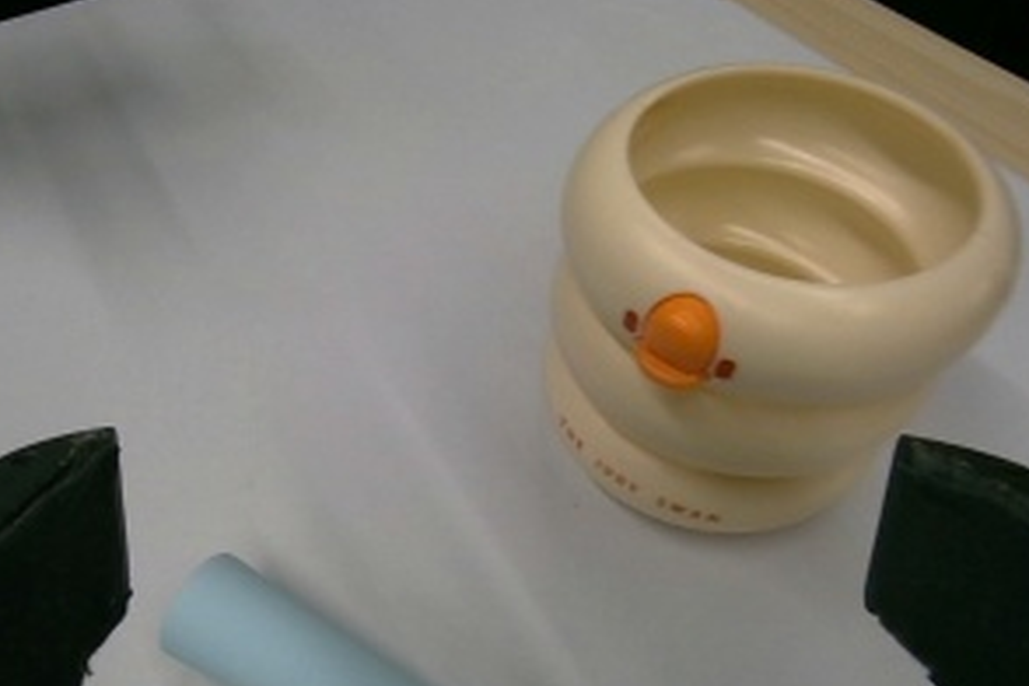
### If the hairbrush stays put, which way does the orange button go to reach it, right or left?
left

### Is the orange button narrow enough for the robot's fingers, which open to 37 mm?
yes

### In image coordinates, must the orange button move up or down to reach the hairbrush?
down

